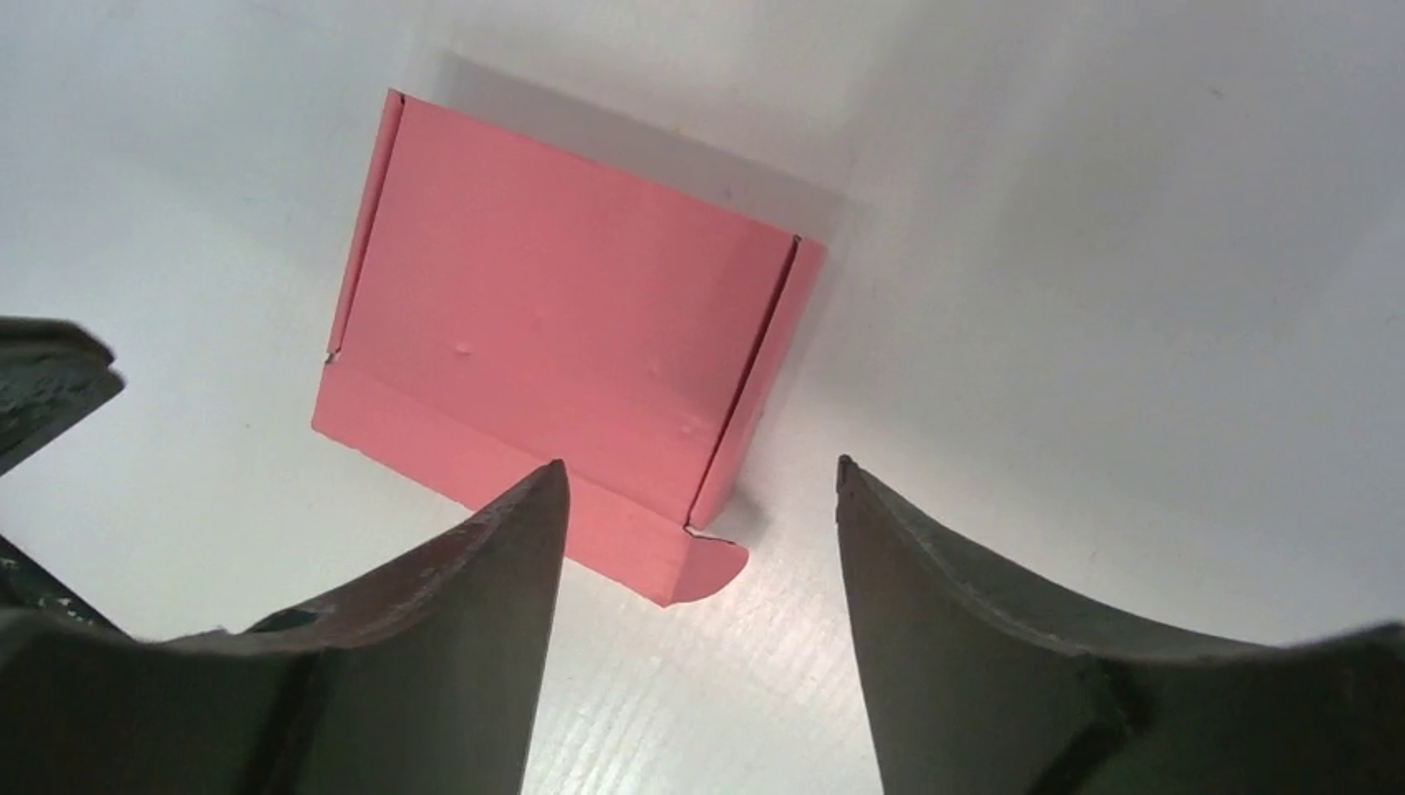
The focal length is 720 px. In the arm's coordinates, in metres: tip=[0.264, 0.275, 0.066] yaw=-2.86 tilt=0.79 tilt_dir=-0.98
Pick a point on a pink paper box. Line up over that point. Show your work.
Pink paper box: pixel (569, 310)
Where the gripper would land: (744, 441)
Error right in the image ≈ -0.048 m
Error up in the image ≈ 0.034 m
Image right, in the arm's axes = (cos(yaw), sin(yaw)) = (cos(-2.86), sin(-2.86)) = (-0.961, -0.278)
Image up, in the arm's axes = (-sin(yaw), cos(yaw)) = (0.278, -0.961)
Move = error right × image right + error up × image up = -0.048 × (-0.961, -0.278) + 0.034 × (0.278, -0.961) = (0.056, -0.019) m
Goal = tip + move = (0.264, 0.275) + (0.056, -0.019) = (0.320, 0.256) m
Length of the move = √(0.056² + (-0.019)²) = 0.059 m
Lined up before moving (within 0.02 m)? 0.059 ≥ 0.02, so no
